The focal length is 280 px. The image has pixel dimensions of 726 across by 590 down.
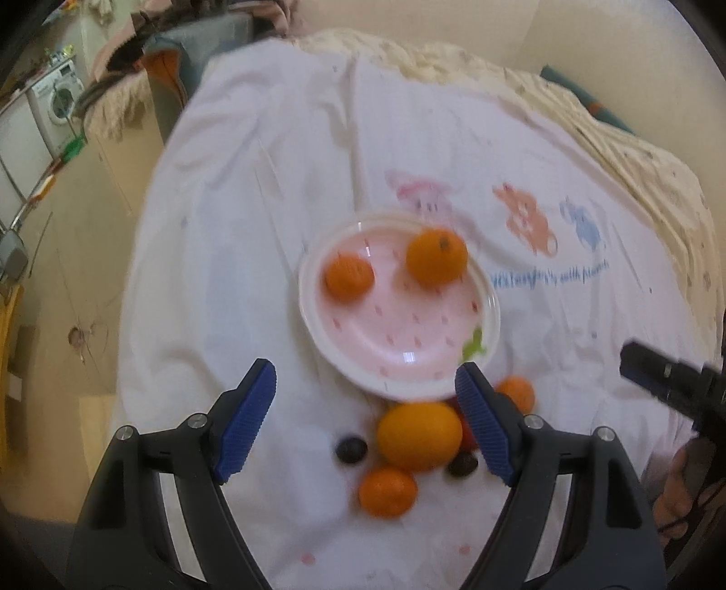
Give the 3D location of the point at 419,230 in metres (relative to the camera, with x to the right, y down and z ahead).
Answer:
(0.060, -0.067, 0.301)

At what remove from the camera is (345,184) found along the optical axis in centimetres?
32.4

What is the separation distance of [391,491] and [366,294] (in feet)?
0.583

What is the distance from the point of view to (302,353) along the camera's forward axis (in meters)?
0.220

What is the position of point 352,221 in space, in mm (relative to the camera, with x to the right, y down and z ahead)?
(-12, -73, 284)

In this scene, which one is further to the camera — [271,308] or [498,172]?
[498,172]

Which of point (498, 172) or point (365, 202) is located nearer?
point (365, 202)

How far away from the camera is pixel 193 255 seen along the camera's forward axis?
0.212 meters

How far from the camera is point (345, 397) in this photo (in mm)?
211

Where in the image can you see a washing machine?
(54, 100)

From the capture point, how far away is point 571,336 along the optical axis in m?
0.285

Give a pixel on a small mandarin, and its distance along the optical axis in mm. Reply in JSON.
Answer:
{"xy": [349, 276], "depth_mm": 239}

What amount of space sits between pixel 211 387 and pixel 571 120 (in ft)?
3.886

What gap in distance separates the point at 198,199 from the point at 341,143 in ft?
0.707

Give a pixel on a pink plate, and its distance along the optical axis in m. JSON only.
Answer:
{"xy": [408, 345], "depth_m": 0.254}

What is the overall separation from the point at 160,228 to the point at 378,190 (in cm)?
26.6

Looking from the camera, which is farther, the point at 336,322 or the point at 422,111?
the point at 422,111

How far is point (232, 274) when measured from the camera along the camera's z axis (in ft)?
0.751

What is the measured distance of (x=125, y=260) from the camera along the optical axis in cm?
73.8

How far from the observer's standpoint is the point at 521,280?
0.305 m
